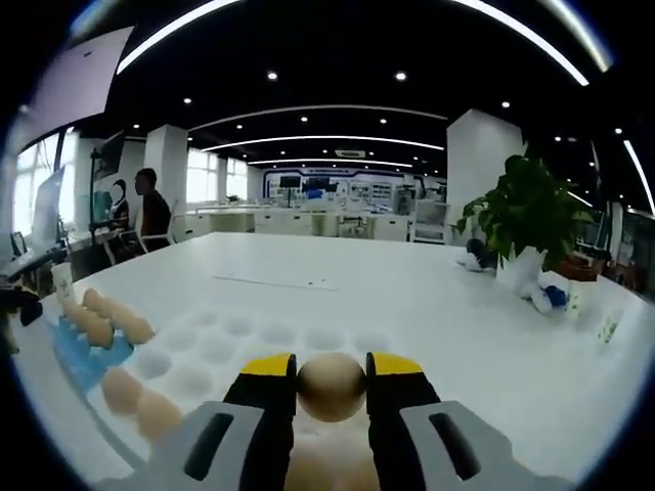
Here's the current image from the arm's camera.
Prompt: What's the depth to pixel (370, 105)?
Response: 320.7 centimeters.

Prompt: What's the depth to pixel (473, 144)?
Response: 243.5 centimeters.

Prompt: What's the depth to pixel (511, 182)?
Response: 37.0 centimeters.

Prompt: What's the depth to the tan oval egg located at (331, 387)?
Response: 8.9 centimeters.

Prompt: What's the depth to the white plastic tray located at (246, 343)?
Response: 21.1 centimeters.

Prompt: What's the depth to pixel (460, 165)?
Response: 294.0 centimeters.

